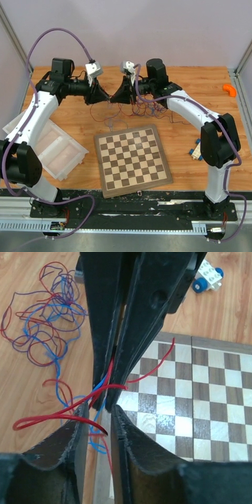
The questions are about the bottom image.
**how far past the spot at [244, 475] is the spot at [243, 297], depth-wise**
19.6 in

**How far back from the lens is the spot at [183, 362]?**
16.9 in

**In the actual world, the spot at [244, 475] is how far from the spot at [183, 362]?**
15.9 in

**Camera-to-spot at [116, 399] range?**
6.1 in

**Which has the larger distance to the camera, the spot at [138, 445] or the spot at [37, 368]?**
the spot at [37, 368]

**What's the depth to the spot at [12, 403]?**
14.8 in

